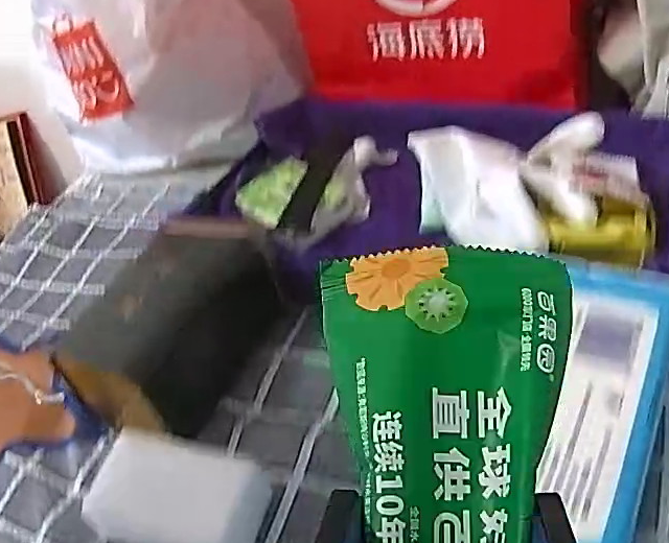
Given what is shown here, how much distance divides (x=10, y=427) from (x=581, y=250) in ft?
1.22

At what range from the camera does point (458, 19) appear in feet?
1.51

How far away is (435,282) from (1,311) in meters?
0.47

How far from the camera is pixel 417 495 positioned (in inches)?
4.25

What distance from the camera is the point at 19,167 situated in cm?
90.8

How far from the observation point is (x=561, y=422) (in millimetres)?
220

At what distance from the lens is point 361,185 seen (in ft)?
1.54

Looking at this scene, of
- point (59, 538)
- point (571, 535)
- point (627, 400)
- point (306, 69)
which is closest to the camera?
point (571, 535)

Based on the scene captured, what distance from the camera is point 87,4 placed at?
0.47 meters

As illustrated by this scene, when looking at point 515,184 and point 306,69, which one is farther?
point 306,69

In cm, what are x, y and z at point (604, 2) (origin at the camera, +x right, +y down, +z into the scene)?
(21.4, -23.2, 47.2)

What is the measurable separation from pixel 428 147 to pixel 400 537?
343 millimetres

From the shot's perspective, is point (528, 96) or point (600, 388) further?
point (528, 96)

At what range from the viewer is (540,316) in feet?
0.39

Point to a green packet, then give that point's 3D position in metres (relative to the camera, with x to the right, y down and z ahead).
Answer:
(448, 525), at (0.019, 0.044, 0.105)

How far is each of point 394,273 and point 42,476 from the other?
303mm

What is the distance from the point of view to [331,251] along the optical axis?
424 mm

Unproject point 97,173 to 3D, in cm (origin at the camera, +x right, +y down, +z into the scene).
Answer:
(-24.9, -10.5, 63.7)
